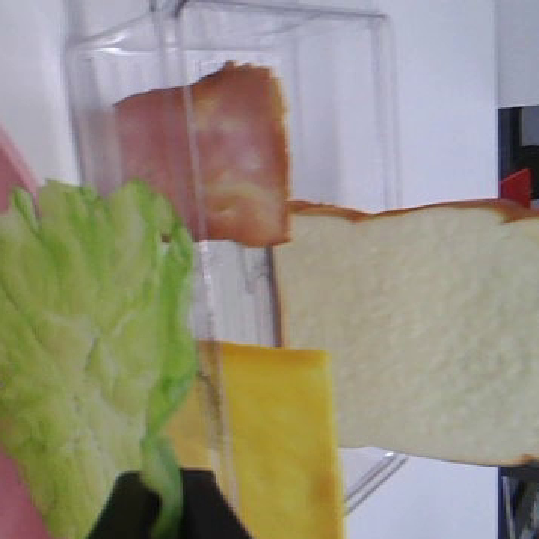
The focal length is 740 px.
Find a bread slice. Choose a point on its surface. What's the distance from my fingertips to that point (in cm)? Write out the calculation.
Where the fingertips would meet: pixel (159, 524), depth ≈ 12.1 cm
Bread slice: pixel (476, 325), depth ≈ 27.8 cm
Ahead = object depth - fingertip depth = 27.8 - 12.1 = 15.7 cm
Right of the fingertips ≈ 11.7 cm
Down from the fingertips ≈ -3.3 cm
Total distance = sqrt(ahead^2 + right^2 + down^2) = sqrt(15.7^2 + 11.7^2 + (-3.3)^2) = 19.9 cm
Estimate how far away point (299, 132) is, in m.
0.339
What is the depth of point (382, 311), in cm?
29.7
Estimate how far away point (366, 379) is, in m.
0.309
